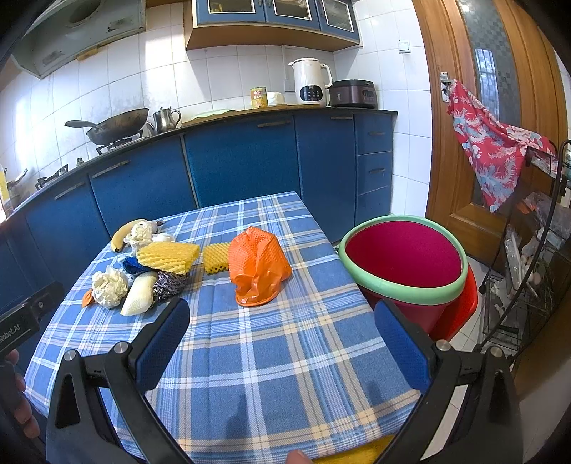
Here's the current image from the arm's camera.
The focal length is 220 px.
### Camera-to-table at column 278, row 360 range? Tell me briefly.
18.7 centimetres or so.

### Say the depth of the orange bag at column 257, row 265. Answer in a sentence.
It's 26.2 centimetres away.

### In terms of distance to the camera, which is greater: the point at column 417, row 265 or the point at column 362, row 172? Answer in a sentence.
The point at column 362, row 172 is farther.

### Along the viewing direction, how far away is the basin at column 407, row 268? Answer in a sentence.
The basin at column 407, row 268 sits about 45.5 centimetres away.

